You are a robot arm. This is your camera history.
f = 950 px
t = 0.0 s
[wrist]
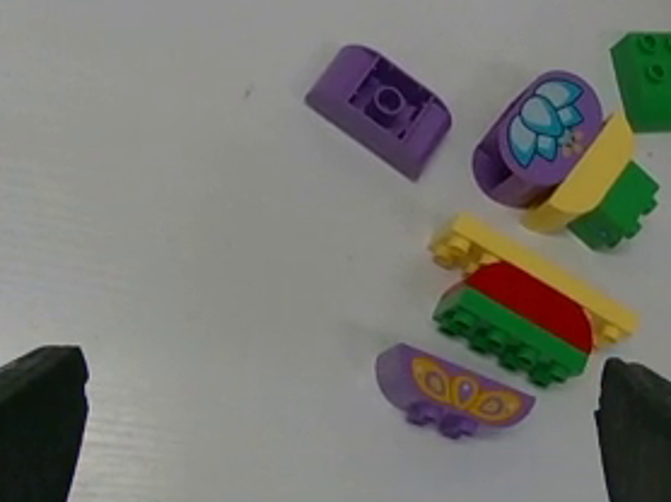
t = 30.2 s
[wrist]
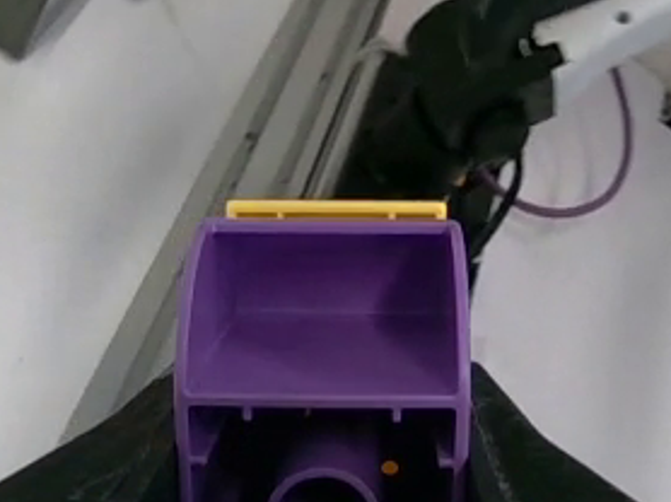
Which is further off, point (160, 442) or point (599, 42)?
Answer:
point (599, 42)
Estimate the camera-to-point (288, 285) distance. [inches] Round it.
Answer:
5
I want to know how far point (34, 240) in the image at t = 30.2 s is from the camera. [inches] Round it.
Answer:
19
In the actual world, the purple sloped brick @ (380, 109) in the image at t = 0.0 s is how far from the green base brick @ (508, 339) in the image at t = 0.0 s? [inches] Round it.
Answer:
5
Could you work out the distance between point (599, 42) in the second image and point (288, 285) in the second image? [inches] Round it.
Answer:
17
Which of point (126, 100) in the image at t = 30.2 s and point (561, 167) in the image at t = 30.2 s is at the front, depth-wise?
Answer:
point (126, 100) in the image at t = 30.2 s
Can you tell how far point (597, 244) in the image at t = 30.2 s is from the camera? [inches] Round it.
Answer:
28
